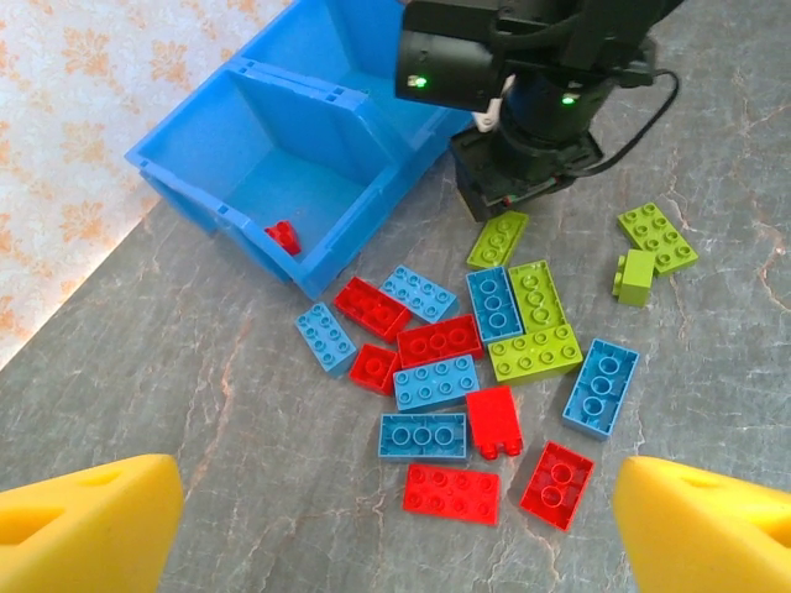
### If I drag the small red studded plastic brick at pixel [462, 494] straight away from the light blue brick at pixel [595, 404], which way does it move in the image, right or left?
left

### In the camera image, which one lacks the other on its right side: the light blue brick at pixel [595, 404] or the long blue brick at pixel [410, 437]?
the light blue brick

